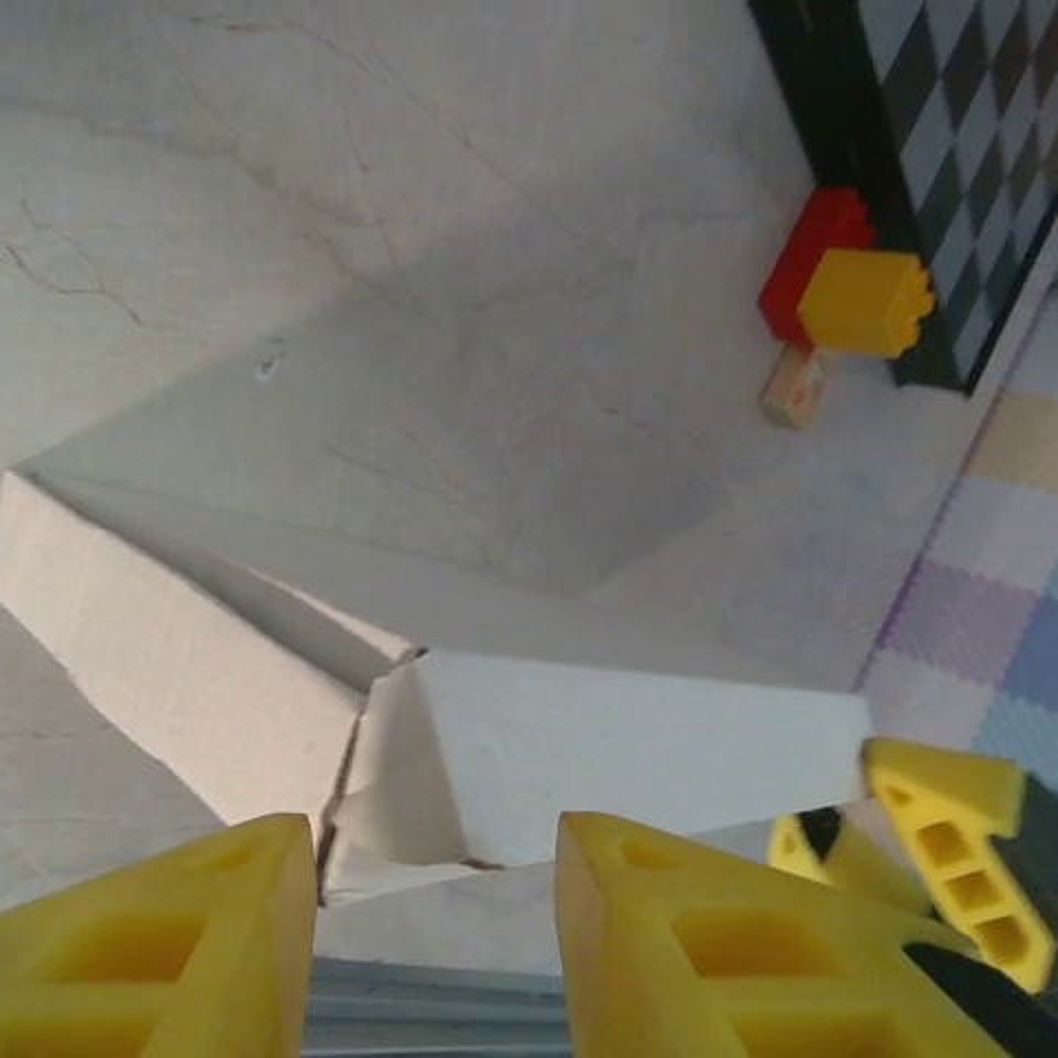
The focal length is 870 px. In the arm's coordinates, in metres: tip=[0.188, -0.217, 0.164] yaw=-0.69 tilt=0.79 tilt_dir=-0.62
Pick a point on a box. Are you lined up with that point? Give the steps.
Box: at (618, 761)
Going straight down, the gripper lands at: (296, 759)
Offset right in the picture ≈ 0.047 m
Offset up in the picture ≈ -0.017 m
Picture right, in the arm's axes = (cos(yaw), sin(yaw)) = (cos(-0.69), sin(-0.69)) = (0.771, -0.637)
Picture up, in the arm's axes = (-sin(yaw), cos(yaw)) = (0.637, 0.771)
Move = offset right * picture right + offset up * picture up = 0.047 * (0.771, -0.637) + (-0.017) * (0.637, 0.771) = (0.025, -0.043) m
New position = tip + move = (0.188, -0.217) + (0.025, -0.043) = (0.213, -0.260) m
Length of the move = sqrt(0.025^2 + (-0.043)^2) = 0.050 m
Lined up (within 0.02 m)? 0.050 >= 0.02, so no
